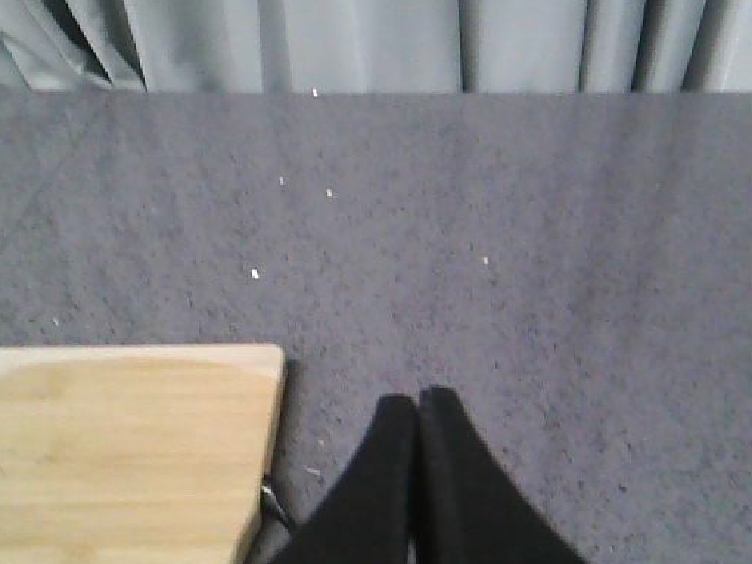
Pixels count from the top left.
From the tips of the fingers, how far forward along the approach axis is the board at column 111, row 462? 19.2 centimeters
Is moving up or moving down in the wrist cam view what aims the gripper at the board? down
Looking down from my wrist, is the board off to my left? yep
